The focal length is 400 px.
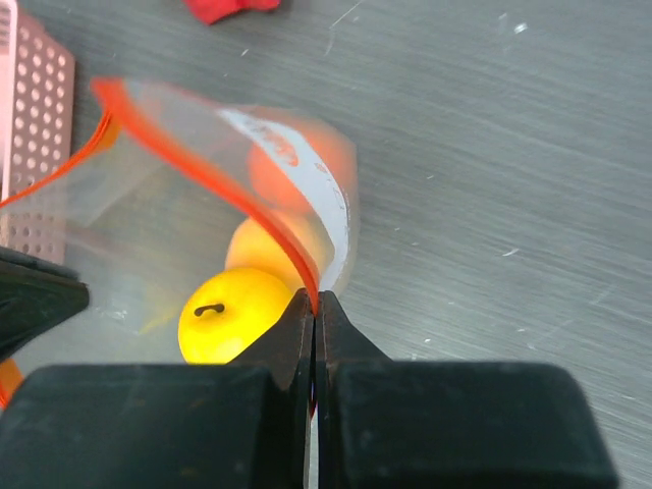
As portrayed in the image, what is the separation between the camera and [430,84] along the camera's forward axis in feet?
1.232

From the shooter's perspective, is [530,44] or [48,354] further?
[48,354]

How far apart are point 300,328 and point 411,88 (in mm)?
336

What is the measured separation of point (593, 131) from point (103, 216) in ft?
1.550

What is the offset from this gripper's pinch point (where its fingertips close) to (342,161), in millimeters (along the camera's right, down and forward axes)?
(23, -100, 227)

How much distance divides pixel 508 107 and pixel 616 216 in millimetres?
141

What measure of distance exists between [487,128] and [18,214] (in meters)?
0.432

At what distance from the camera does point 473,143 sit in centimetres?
37.3

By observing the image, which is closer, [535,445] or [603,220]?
[535,445]

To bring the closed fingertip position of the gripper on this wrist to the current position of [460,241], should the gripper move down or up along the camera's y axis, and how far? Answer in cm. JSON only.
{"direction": "up", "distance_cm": 2.5}

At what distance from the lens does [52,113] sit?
0.365 metres

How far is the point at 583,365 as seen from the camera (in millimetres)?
366

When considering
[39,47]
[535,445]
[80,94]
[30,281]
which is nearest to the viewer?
[535,445]

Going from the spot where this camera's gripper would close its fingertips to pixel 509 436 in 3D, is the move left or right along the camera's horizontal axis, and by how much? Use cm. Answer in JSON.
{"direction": "right", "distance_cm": 1.7}

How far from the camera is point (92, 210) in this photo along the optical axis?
1.280 ft

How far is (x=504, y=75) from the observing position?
14.61 inches

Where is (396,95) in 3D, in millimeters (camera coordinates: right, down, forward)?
(72, -146, 378)

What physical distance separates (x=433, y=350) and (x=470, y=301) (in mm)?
58

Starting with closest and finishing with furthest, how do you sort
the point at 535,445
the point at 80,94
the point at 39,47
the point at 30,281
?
the point at 535,445 → the point at 30,281 → the point at 39,47 → the point at 80,94

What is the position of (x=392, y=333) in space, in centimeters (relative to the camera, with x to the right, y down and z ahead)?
(6.8, 8.0, 37.7)

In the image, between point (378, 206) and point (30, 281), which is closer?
point (30, 281)

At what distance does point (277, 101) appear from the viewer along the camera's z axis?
385 millimetres

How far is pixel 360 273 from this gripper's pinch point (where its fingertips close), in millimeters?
233

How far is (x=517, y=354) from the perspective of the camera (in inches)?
14.55

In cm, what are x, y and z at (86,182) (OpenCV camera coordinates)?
(-23.0, -6.5, 39.0)

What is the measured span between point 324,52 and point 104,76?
0.221 meters

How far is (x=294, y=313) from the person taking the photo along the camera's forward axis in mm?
116
